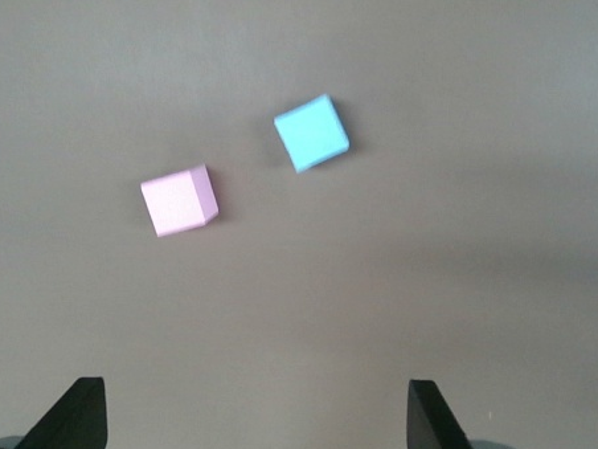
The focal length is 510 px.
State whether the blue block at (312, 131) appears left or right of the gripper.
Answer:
Easy: right.
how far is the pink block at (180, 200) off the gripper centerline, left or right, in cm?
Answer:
For the pink block at (180, 200): 11.1 cm left.
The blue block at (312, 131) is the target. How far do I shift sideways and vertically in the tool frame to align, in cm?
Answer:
Move 3.5 cm right and 11.7 cm up.
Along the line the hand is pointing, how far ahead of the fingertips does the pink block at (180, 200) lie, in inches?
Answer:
I'd say 16.3 in.
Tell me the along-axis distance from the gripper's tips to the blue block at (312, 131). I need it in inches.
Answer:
About 15.1 in, forward only.
